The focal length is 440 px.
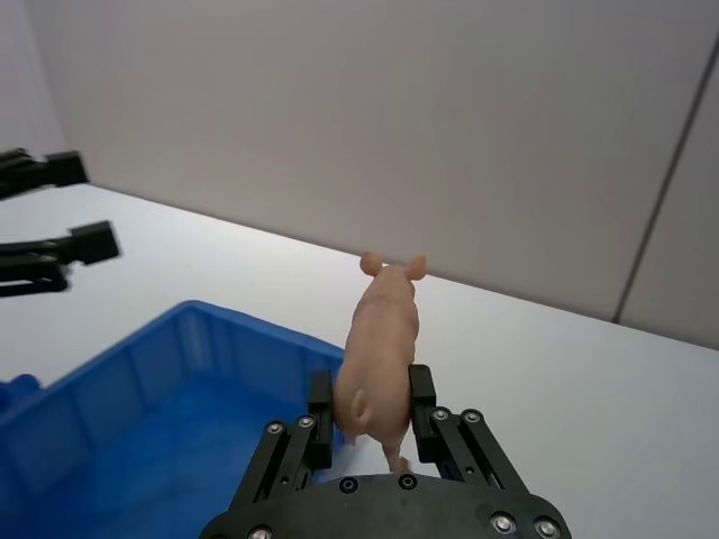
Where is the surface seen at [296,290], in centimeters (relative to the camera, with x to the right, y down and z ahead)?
(-7.4, 2.4, 53.4)

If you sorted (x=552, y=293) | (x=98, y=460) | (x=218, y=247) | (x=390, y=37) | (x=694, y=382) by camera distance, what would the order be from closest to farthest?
(x=98, y=460) < (x=694, y=382) < (x=390, y=37) < (x=552, y=293) < (x=218, y=247)

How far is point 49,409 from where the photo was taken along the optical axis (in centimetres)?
28.4

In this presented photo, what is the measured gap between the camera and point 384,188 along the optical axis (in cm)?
56.2

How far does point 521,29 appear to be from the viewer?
1.387 feet

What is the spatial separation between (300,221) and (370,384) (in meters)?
0.509

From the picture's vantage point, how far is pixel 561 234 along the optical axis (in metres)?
0.488

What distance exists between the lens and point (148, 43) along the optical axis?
624 millimetres

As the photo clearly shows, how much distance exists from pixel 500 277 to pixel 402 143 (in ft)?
0.665

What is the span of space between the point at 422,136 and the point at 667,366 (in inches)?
13.72

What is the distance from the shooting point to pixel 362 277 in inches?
22.13

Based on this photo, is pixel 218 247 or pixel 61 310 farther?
pixel 218 247

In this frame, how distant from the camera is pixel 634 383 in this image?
410 millimetres

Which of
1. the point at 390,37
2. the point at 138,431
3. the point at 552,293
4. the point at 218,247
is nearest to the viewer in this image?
the point at 138,431

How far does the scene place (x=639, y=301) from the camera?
0.481 meters

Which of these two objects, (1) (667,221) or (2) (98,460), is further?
(1) (667,221)

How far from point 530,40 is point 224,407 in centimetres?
44.0

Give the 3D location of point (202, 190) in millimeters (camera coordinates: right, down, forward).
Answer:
(-246, -127, 704)

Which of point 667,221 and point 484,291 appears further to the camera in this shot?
point 484,291

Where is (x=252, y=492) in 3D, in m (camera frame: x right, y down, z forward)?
(-0.027, 0.057, 0.113)

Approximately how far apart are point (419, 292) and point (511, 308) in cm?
10.8

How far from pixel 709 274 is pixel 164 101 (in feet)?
2.382

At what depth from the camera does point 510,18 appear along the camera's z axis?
42.3 cm
